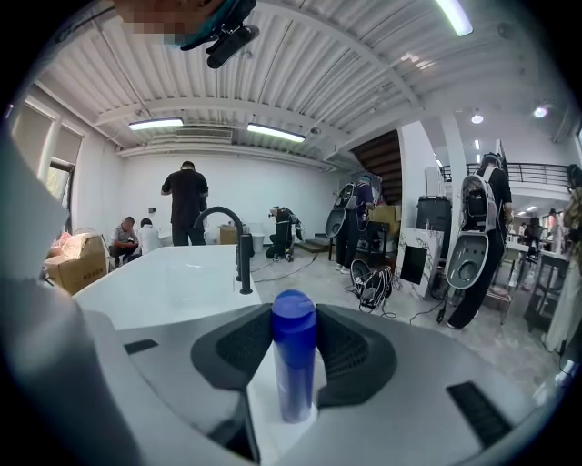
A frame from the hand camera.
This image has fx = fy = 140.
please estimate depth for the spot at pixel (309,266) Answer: approximately 248.6 centimeters
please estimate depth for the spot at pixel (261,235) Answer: approximately 331.3 centimeters
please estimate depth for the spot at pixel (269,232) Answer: approximately 393.7 centimeters
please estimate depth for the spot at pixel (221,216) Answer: approximately 332.9 centimeters
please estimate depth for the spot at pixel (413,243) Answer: approximately 133.9 centimeters
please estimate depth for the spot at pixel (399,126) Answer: approximately 172.2 centimeters
